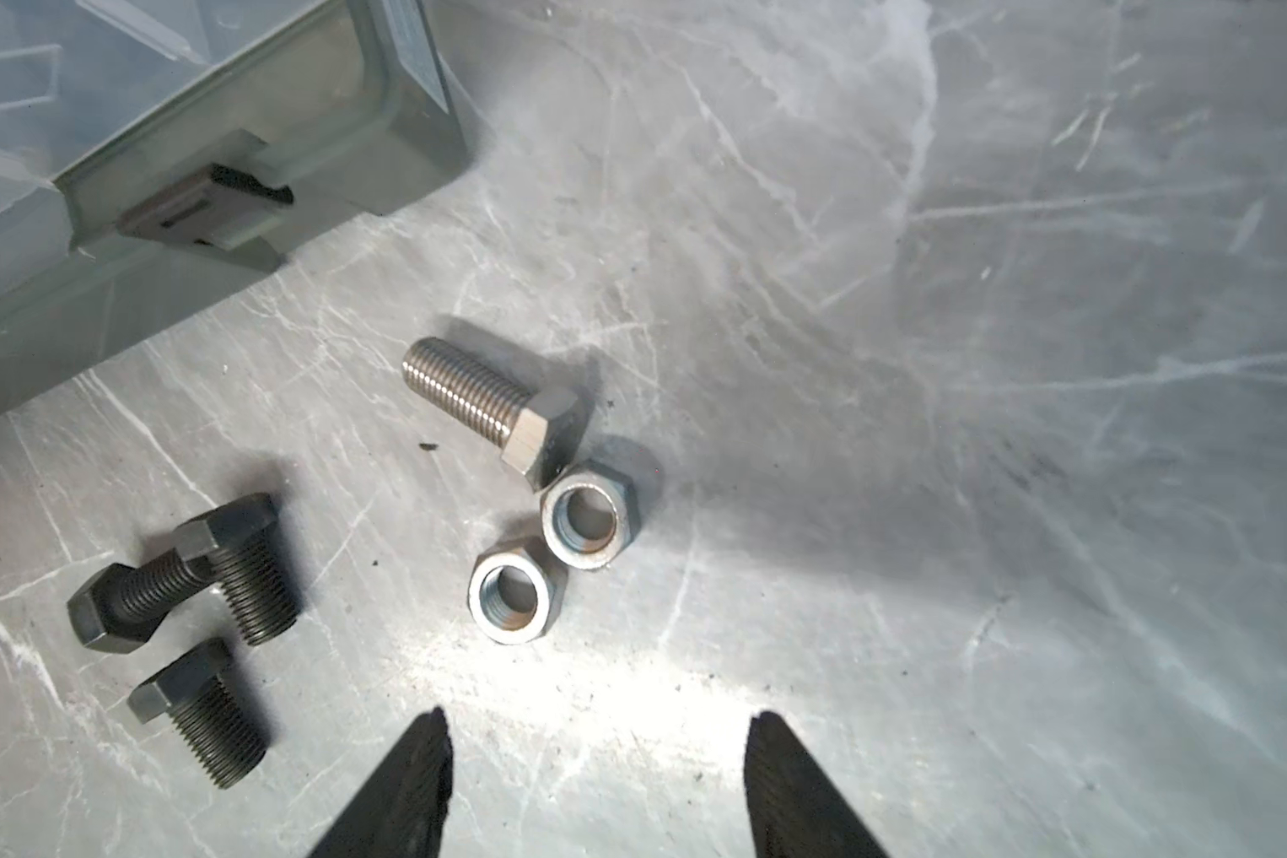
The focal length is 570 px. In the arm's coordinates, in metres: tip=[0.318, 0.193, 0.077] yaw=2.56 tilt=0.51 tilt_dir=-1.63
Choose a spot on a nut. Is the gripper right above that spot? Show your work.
Nut: pixel (584, 544)
Where the gripper would land: (651, 610)
Gap right in the image ~ -0.017 m
Gap up in the image ~ 0.017 m
Image right, in the arm's axes = (cos(yaw), sin(yaw)) = (cos(2.56), sin(2.56)) = (-0.836, 0.549)
Image up, in the arm's axes = (-sin(yaw), cos(yaw)) = (-0.549, -0.836)
Move = gap right * image right + gap up * image up = -0.017 * (-0.836, 0.549) + 0.017 * (-0.549, -0.836) = (0.005, -0.024) m
Target = tip + move = (0.318, 0.193) + (0.005, -0.024) = (0.323, 0.169) m
Length of the move = sqrt(0.005**2 + (-0.024)**2) = 0.025 m
Lined up (within 0.02 m)? 0.025 >= 0.02, so no
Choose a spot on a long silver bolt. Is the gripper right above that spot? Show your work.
Long silver bolt: pixel (533, 424)
Where the gripper would land: (651, 610)
Gap right in the image ~ -0.025 m
Gap up in the image ~ 0.048 m
Image right, in the arm's axes = (cos(yaw), sin(yaw)) = (cos(2.56), sin(2.56)) = (-0.836, 0.549)
Image up, in the arm's axes = (-sin(yaw), cos(yaw)) = (-0.549, -0.836)
Move = gap right * image right + gap up * image up = -0.025 * (-0.836, 0.549) + 0.048 * (-0.549, -0.836) = (-0.005, -0.054) m
Target = tip + move = (0.318, 0.193) + (-0.005, -0.054) = (0.313, 0.139) m
Length of the move = sqrt((-0.005)**2 + (-0.054)**2) = 0.054 m
Lined up (within 0.02 m)? 0.054 >= 0.02, so no
